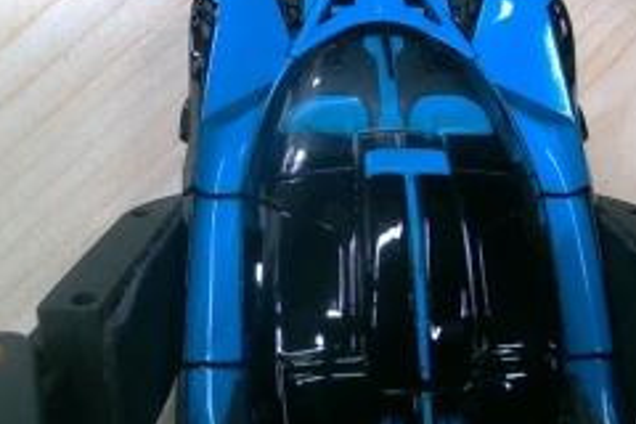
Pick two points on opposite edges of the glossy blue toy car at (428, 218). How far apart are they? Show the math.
Real size ≈ 5.7 cm
Edges: (189, 218), (592, 218)
Size in pixels = 592 − 189 = 403 px
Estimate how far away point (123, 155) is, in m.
0.12
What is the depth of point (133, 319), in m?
0.07
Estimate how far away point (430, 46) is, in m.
0.09
